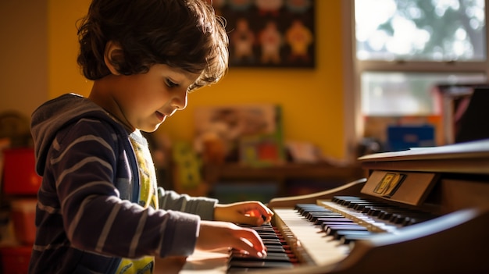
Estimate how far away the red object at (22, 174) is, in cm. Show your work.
Edge pixels: (22, 148), (22, 195)
True size ≈ 31.0 cm
Size in pixels = 195 - 148 = 47 px
Focal length ≈ 510 px
Depth = focal length · true size / size in pixels = 510 · 31.0 / 47 = 336.4 cm
